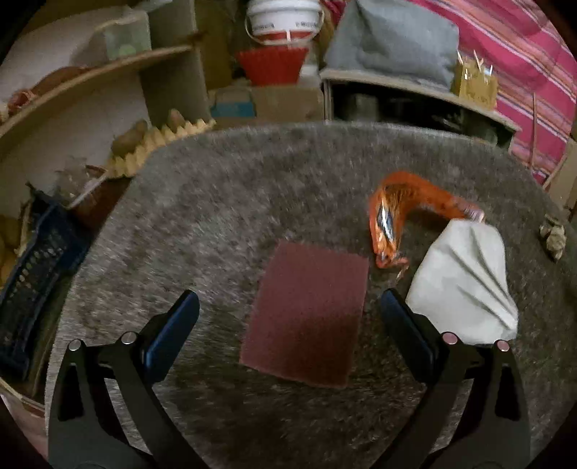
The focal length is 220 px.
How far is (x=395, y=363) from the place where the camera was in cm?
10.0

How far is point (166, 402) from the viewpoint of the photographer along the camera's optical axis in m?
0.085

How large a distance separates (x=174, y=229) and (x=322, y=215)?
131mm

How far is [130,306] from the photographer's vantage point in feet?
0.421

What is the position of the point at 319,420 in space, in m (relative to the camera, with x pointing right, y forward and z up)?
(0.016, 0.082, -0.097)

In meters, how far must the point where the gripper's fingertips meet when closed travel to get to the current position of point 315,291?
0.017

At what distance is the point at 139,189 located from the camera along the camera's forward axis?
23.8 centimetres

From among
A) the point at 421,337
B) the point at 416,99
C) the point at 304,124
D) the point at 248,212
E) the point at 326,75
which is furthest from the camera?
the point at 416,99

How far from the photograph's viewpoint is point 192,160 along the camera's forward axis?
0.262 metres

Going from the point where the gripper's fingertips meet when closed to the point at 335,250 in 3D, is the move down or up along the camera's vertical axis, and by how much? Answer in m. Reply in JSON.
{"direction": "up", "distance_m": 0.020}

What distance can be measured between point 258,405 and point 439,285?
122 millimetres

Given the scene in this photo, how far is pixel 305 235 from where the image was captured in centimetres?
17.1

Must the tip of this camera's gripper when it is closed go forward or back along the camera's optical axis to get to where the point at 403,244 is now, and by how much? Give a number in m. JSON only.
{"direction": "forward", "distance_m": 0.028}

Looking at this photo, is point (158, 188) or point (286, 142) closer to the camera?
point (158, 188)

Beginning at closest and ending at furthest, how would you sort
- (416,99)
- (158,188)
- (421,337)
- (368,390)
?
(421,337), (368,390), (158,188), (416,99)

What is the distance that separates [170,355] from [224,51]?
0.886 metres

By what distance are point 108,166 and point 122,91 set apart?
0.857ft

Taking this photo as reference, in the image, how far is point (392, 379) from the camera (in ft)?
0.308

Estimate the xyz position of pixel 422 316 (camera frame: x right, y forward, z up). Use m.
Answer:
(0.058, 0.079, -0.037)

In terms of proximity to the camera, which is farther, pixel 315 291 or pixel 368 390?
pixel 315 291

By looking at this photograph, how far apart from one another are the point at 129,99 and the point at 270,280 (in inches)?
30.80

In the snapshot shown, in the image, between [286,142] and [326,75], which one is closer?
[286,142]

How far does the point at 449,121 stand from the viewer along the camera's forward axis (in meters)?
0.571

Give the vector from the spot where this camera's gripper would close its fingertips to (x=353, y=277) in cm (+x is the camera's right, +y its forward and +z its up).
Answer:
(4.3, 0.8, 0.4)

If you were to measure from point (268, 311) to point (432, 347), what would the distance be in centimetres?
9.4

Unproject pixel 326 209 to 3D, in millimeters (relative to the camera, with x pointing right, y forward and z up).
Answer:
(32, 189, 18)

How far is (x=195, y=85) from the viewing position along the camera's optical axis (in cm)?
51.2
